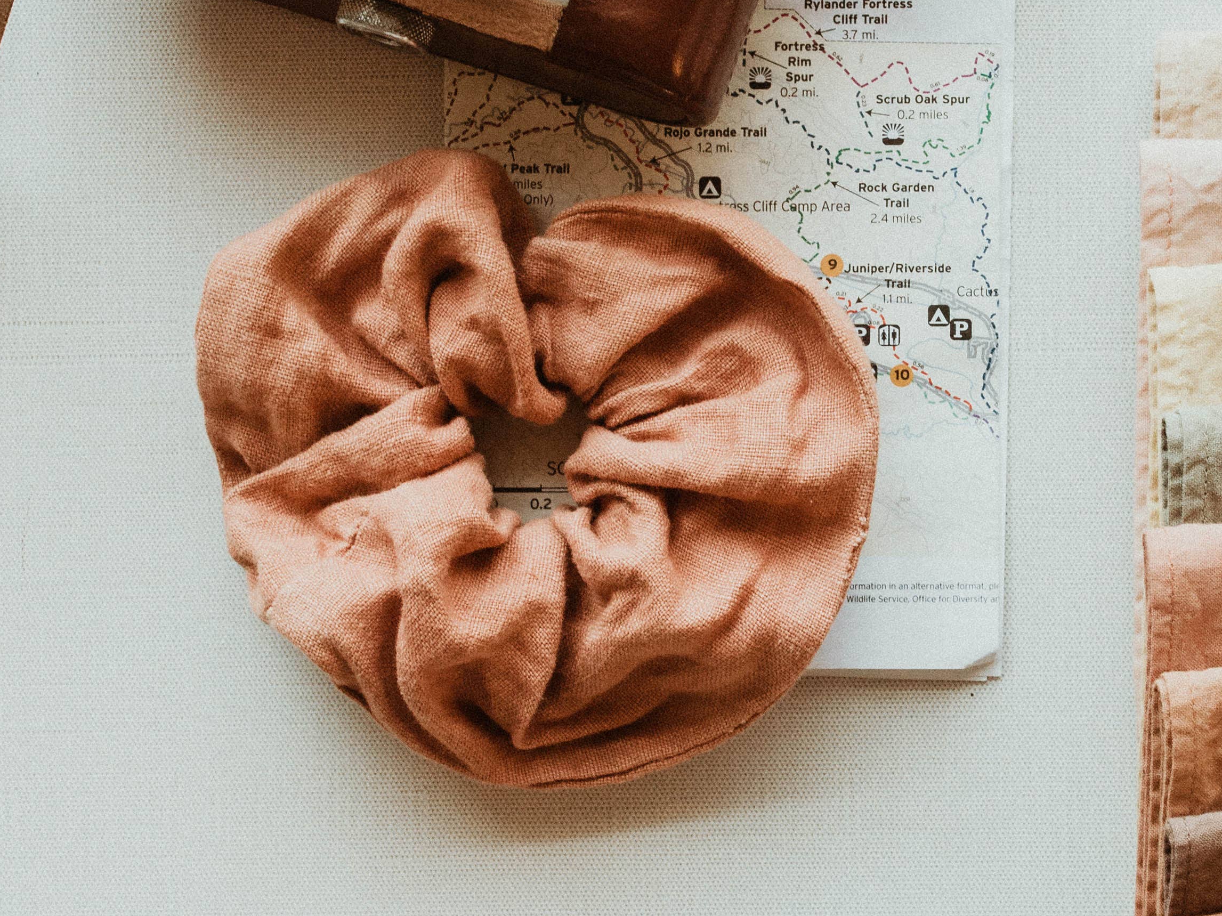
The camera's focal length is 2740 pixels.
Operator: how wide is the rust colored linen scrunchie at x=646, y=475, more than 5 centimetres? Answer yes or no.
Robot: Yes
Operator: camera to the rust colored linen scrunchie at x=646, y=475 distance pls
I need it in centimeters. A rough figure will do. Reply in plain English.
Robot: Its depth is about 49 centimetres.
Operator: Tell me how far into the scene the brown leather camera case at x=470, y=10 sits, measured from the camera. I need it in centimeters. A rough figure will do. Reply in plain English.
Robot: About 48 centimetres.
